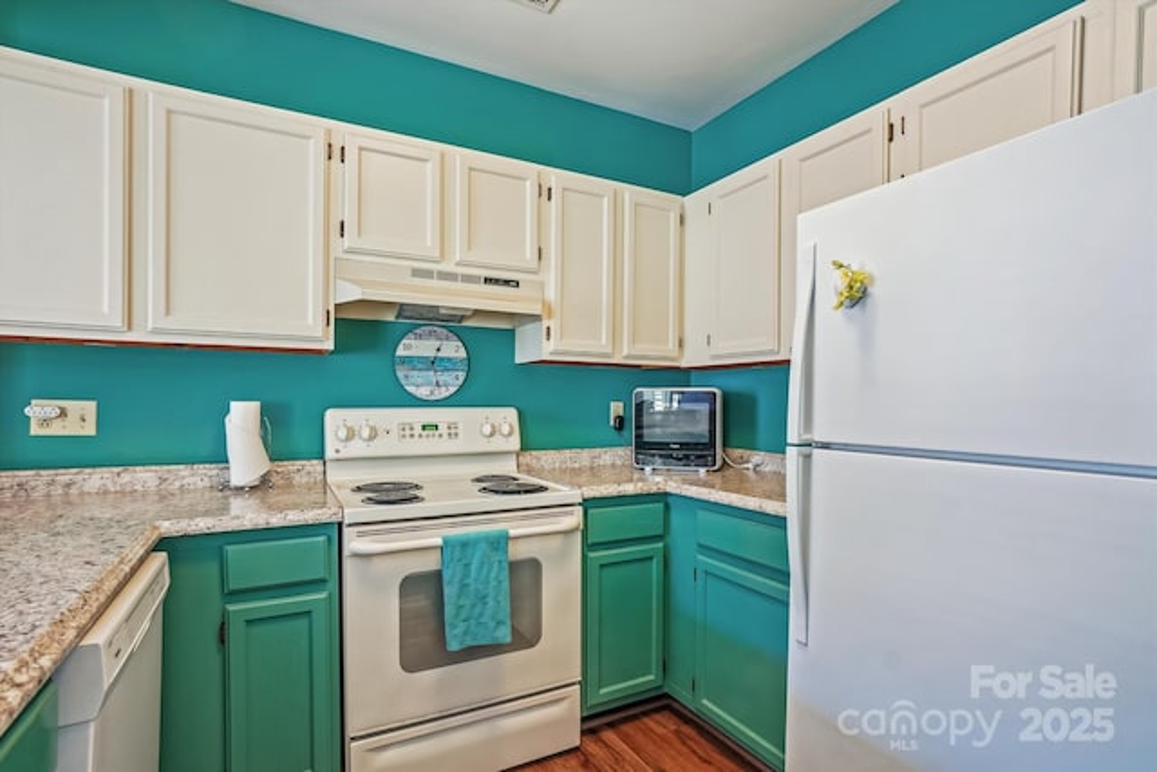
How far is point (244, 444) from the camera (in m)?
1.864
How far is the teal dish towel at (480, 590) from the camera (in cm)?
174.2
